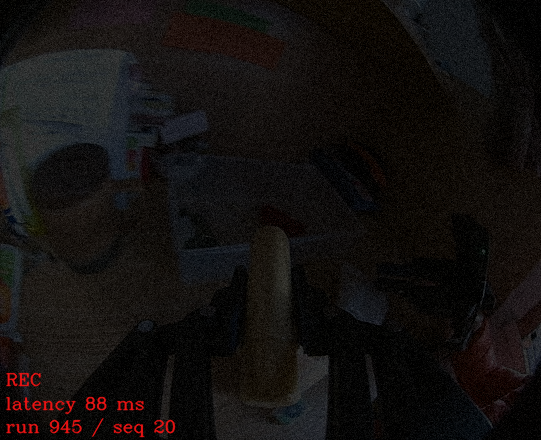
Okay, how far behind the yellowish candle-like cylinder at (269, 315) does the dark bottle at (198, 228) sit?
13.8cm
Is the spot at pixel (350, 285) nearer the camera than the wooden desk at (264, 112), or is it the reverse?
the spot at pixel (350, 285)
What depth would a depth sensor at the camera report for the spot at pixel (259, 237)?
12.2cm
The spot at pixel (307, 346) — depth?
6.5cm
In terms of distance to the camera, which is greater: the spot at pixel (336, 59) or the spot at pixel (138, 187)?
the spot at pixel (336, 59)
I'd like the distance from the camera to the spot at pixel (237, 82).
30.8cm
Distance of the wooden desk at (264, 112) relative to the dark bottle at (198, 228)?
28.7cm
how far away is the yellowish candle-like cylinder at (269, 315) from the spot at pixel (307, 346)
2.2cm
